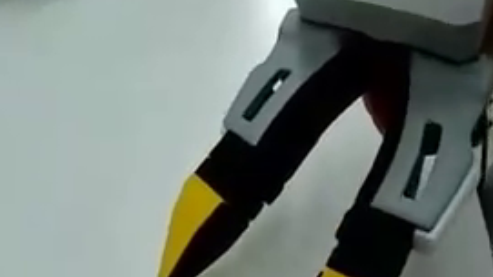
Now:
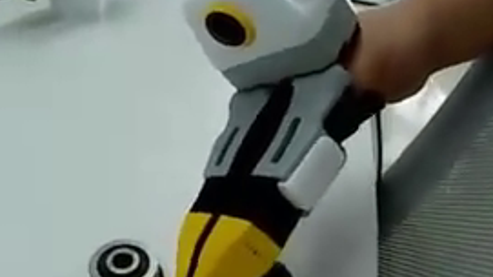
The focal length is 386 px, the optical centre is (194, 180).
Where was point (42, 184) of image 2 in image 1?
[30, 200]
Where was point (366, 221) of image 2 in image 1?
[477, 245]
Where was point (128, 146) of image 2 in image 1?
[150, 137]
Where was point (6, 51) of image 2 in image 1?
out of view
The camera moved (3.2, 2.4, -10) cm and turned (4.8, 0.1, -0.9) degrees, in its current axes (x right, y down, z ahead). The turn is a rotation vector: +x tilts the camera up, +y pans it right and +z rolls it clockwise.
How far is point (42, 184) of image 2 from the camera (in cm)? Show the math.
Same point in image 1: (30, 200)
Lens distortion: too large to triangulate
Estimated depth: about 31.0 cm
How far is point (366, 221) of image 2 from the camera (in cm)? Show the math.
Same point in image 1: (477, 245)
Lens distortion: too large to triangulate
Estimated depth: about 27.6 cm
